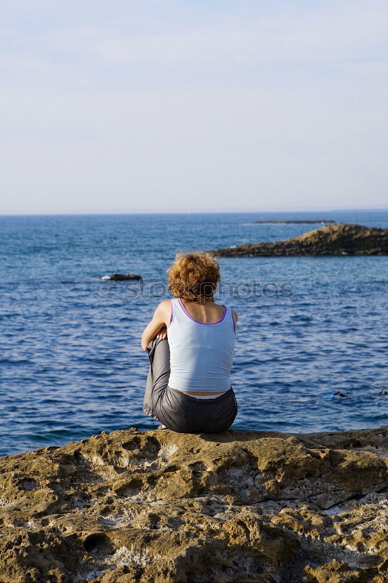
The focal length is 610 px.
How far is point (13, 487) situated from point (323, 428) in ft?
22.8

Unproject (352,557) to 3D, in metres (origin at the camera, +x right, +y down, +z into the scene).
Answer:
(0.85, 1.42, 3.27)

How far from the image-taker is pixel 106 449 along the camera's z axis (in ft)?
14.5

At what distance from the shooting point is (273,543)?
3.21m

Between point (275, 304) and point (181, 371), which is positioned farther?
point (275, 304)

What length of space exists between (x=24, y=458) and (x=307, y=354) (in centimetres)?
1086

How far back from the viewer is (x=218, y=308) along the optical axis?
478 cm

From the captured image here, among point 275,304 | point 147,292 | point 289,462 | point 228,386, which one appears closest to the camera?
point 289,462

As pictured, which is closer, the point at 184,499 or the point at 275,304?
the point at 184,499

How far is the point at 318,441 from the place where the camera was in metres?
4.66

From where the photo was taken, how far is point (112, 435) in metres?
4.67

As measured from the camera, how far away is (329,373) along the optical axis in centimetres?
1283

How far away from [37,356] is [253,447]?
11.1 meters

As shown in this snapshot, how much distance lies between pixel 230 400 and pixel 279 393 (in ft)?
23.0

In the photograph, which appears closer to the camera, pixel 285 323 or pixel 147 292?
pixel 285 323

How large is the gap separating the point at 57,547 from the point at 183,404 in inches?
66.4

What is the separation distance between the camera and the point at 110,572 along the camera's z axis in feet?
9.79

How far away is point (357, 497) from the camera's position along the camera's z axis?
13.0 ft

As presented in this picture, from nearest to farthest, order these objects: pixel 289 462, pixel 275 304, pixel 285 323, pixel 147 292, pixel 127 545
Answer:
pixel 127 545
pixel 289 462
pixel 285 323
pixel 275 304
pixel 147 292

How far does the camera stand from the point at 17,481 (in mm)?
3973

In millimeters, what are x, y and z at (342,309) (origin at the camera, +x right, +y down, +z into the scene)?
(5282, 631, 21641)

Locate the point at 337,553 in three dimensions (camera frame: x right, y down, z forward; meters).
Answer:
(0.78, 1.41, 3.29)

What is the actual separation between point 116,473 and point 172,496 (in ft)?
1.75
